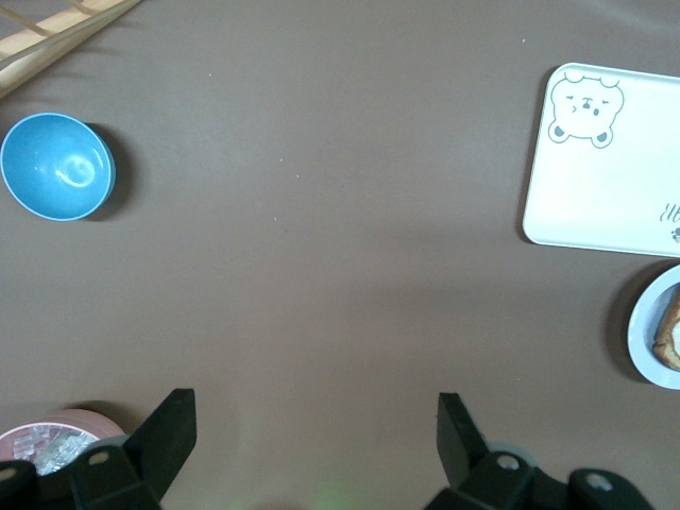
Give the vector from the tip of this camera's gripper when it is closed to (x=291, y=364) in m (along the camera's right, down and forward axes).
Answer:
(-0.071, 0.104, 0.486)

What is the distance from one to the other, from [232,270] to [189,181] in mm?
142

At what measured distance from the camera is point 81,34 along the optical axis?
530 mm

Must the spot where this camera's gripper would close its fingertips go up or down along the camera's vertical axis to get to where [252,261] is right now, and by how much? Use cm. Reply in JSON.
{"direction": "up", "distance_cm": 5.9}

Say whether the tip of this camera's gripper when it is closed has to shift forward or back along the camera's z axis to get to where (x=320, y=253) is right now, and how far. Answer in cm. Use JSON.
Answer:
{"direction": "forward", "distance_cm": 45.8}

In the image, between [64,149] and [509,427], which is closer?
[64,149]

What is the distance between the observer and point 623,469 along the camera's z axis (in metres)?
0.739

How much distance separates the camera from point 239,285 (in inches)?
24.43

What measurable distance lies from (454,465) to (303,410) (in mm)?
577

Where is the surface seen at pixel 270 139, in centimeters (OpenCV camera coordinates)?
(-10.4, -17.1, 58.6)

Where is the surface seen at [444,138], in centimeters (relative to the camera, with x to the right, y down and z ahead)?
(14.9, -17.9, 60.7)

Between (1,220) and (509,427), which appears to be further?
(509,427)

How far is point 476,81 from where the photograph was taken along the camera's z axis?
0.595 m

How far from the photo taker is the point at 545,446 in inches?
28.23

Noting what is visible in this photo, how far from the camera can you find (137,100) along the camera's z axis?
0.562 metres

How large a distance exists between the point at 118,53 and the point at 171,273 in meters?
0.308

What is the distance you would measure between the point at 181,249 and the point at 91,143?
179mm

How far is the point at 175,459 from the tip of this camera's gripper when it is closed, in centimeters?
5.4

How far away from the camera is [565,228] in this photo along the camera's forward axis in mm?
645

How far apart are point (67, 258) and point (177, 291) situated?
0.162 m

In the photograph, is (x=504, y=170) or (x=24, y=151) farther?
(x=504, y=170)

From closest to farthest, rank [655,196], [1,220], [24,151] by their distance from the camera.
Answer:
1. [24,151]
2. [1,220]
3. [655,196]

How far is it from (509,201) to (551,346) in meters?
0.258

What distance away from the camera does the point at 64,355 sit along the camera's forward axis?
618 mm

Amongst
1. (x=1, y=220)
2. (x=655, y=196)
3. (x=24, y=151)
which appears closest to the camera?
(x=24, y=151)

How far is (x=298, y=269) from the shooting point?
623mm

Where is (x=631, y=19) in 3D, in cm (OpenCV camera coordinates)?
(42.0, -35.0, 59.7)
